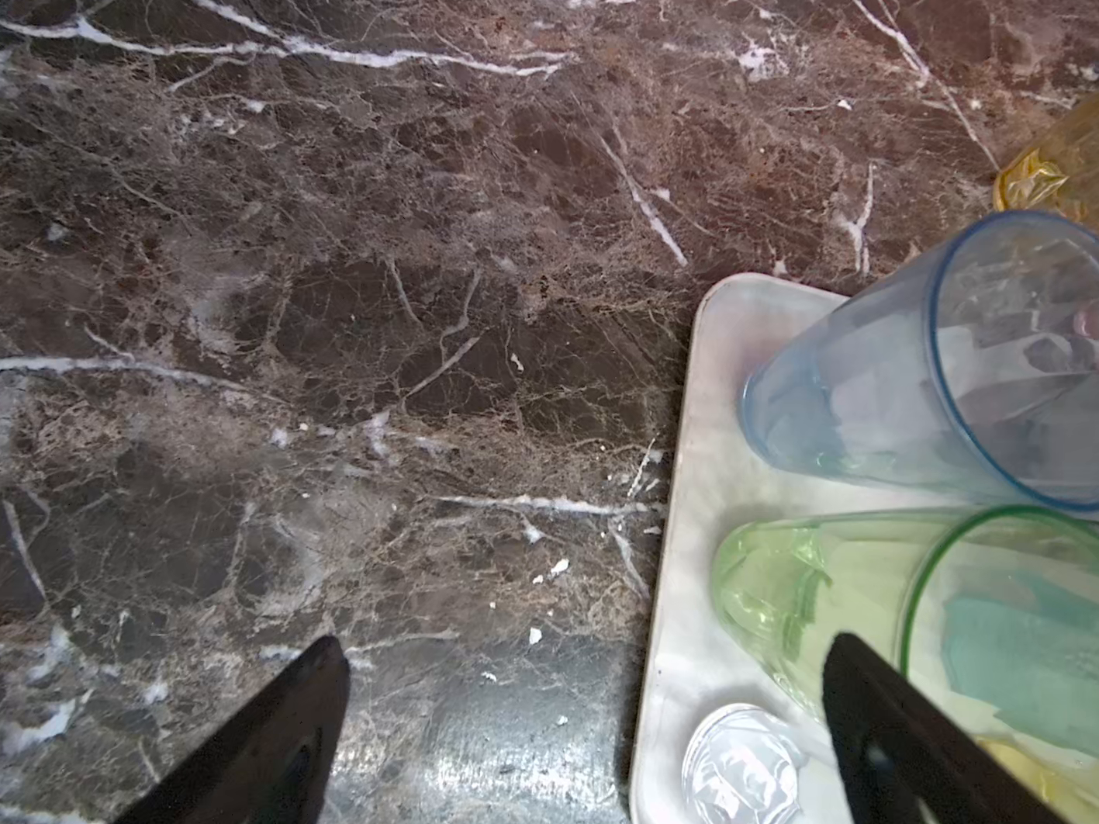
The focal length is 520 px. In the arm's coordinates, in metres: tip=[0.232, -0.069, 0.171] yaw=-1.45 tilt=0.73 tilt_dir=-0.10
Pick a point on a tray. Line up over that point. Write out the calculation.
Tray: at (663, 688)
Going straight down, the gripper lands at: (517, 563)
Error right in the image ≈ 0.069 m
Error up in the image ≈ -0.053 m
Image right, in the arm's axes = (cos(yaw), sin(yaw)) = (cos(-1.45), sin(-1.45)) = (0.121, -0.993)
Image up, in the arm's axes = (-sin(yaw), cos(yaw)) = (0.993, 0.121)
Move = error right × image right + error up × image up = 0.069 × (0.121, -0.993) + (-0.053) × (0.993, 0.121) = (-0.044, -0.075) m
Target = tip + move = (0.232, -0.069) + (-0.044, -0.075) = (0.188, -0.144) m
Length of the move = √((-0.044)² + (-0.075)²) = 0.087 m
Lined up before moving (within 0.02 m)? 0.087 ≥ 0.02, so no
